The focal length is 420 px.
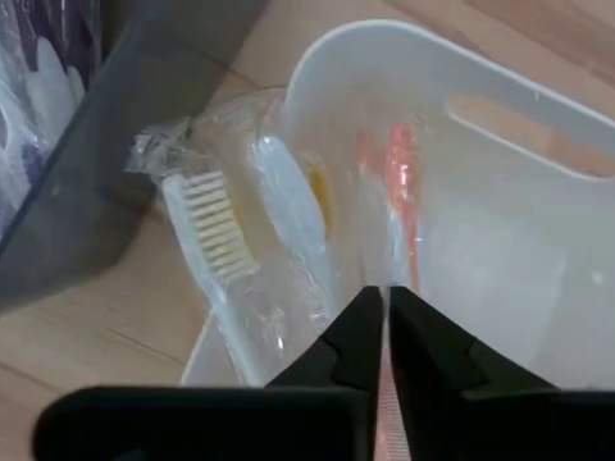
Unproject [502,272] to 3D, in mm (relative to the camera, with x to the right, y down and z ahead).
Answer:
(88, 19, 179)

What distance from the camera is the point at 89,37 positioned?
0.163 meters

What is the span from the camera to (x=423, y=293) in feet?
0.587

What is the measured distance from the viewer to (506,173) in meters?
0.180

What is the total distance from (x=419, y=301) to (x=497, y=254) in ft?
0.350

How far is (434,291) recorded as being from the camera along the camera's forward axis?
0.179m

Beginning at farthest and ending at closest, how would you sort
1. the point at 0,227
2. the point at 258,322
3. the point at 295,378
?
1. the point at 0,227
2. the point at 258,322
3. the point at 295,378

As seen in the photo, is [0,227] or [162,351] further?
[162,351]

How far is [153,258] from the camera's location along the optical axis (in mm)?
178

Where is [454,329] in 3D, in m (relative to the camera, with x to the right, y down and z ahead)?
(0.028, 0.019, 0.076)

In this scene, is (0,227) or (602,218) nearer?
(0,227)

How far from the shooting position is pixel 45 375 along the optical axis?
17.7 centimetres

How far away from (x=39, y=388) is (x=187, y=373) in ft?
0.196

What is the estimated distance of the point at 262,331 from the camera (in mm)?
116

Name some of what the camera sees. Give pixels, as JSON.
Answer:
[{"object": "white toothbrush", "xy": [288, 210]}, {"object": "orange-handled toothbrush", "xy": [400, 192]}]

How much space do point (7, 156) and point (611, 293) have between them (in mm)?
239

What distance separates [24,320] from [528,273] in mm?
214

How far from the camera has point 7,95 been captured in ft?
0.429
